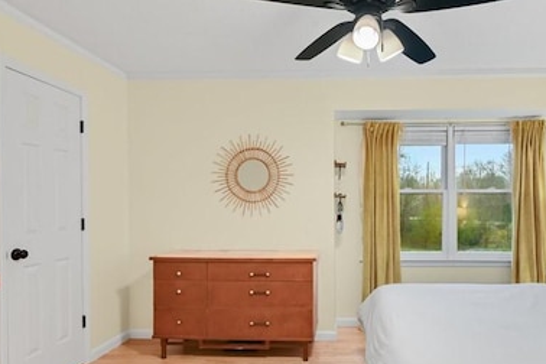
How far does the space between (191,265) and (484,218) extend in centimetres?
302

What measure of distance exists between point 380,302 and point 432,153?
7.80 feet

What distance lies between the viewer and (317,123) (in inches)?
150

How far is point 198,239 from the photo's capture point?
392 centimetres

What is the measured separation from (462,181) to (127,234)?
11.3ft

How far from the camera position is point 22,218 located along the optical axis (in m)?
2.89

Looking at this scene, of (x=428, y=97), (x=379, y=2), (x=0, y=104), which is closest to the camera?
(x=379, y=2)

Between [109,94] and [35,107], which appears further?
[109,94]

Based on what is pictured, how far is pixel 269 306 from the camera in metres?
3.23

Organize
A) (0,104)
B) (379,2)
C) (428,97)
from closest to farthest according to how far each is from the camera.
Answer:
1. (379,2)
2. (0,104)
3. (428,97)

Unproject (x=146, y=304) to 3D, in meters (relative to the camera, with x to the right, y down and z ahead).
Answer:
(-1.16, 1.17, 3.97)

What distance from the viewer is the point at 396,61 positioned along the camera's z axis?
337 centimetres

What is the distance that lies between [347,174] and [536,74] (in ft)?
6.56

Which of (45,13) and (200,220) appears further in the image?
(200,220)

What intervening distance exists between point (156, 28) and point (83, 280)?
6.68 ft

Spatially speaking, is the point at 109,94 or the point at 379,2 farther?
the point at 109,94

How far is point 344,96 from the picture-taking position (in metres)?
3.77

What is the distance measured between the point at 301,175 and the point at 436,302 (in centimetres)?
189

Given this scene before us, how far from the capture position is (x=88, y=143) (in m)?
3.56

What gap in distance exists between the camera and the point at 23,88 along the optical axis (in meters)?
2.96

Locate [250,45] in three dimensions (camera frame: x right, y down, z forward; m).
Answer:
(-0.15, -1.04, 3.23)

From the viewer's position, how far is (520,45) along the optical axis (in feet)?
9.64

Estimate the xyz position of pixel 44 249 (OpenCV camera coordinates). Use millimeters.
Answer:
(-1566, 482, 3060)
